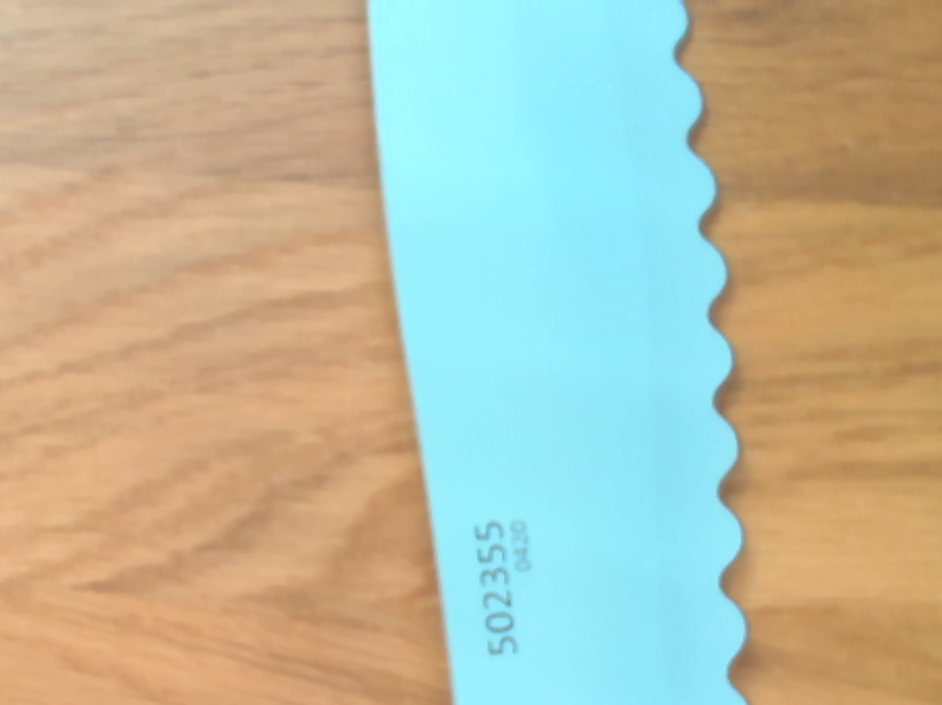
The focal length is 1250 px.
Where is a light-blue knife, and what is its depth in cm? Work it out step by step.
Position in the image: (567, 459)
Edge pixels: (430, 508), (722, 480)
Span in the image = sqrt((722 - 430)**2 + (508 - 480)**2) = 293 px
True span ~ 3.2 cm
Depth = focal length * true span / span in the image = 1250 * 3.2 / 293 = 13.7 cm
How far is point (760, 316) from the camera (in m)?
0.140
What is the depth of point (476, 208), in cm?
14.0
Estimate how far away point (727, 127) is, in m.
0.140
